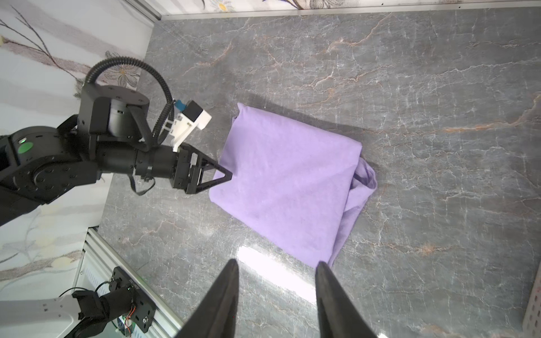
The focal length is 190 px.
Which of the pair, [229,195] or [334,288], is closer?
[334,288]

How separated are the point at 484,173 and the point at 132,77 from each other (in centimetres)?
91.7

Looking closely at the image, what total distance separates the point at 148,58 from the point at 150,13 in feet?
0.45

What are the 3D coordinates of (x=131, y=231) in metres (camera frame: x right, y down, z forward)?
(-0.442, 0.194, 0.585)

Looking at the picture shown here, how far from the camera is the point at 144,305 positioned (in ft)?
1.66

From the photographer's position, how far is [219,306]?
0.222 feet

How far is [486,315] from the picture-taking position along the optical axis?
245 millimetres

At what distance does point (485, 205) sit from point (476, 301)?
11.8cm

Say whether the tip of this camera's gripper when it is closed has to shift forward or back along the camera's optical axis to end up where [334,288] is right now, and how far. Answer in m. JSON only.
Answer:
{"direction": "back", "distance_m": 0.020}

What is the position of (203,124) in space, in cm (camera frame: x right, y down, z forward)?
(-13.1, -6.7, 34.8)

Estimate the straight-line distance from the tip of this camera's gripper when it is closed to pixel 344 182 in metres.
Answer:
0.25

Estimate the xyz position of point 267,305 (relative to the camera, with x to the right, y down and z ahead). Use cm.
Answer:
(-1.4, 25.8, 37.2)

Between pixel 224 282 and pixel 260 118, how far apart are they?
0.33 m

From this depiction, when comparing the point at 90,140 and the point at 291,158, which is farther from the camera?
the point at 291,158

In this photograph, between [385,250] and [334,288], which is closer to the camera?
[334,288]

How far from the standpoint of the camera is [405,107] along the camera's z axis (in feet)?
1.00

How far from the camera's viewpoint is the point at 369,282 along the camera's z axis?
0.994 feet

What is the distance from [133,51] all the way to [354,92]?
0.72m

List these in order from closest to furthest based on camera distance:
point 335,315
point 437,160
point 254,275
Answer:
point 335,315 → point 437,160 → point 254,275

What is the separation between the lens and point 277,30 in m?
0.43

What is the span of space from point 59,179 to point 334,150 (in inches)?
15.09

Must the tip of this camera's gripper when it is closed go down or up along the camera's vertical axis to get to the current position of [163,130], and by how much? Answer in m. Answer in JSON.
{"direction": "up", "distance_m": 0.102}

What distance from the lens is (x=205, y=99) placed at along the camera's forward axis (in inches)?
19.67

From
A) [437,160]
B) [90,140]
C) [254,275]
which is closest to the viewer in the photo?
[90,140]

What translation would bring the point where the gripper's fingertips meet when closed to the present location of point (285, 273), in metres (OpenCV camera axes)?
(0.020, 0.144, 0.268)

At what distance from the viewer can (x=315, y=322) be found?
33.1 centimetres

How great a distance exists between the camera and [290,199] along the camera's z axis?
36.4 centimetres
